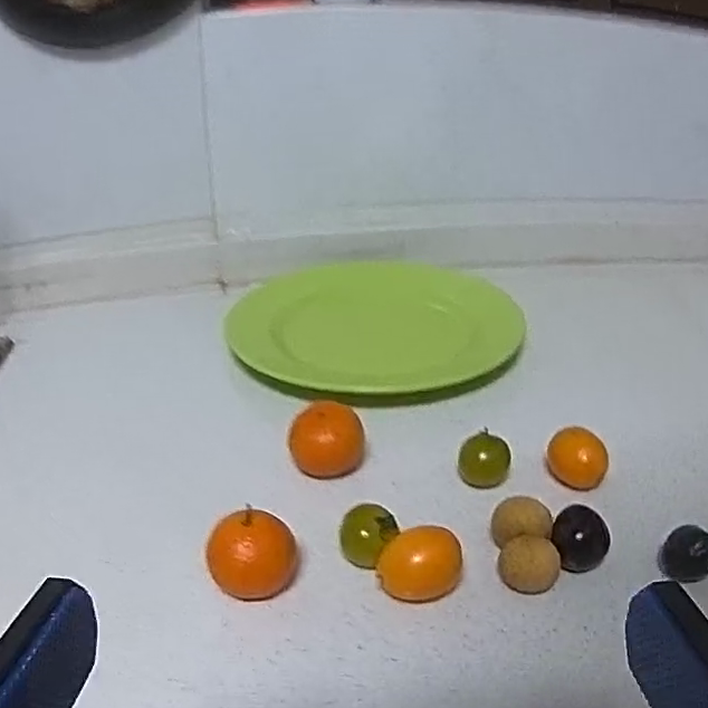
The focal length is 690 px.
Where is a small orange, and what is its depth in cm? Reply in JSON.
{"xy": [327, 430], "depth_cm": 35.4}
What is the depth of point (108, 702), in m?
0.241
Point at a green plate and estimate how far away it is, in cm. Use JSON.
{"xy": [378, 329], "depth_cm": 51.5}
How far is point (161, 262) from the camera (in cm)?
59.1
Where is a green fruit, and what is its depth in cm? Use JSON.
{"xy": [365, 532], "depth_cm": 29.9}
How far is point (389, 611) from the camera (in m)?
0.286
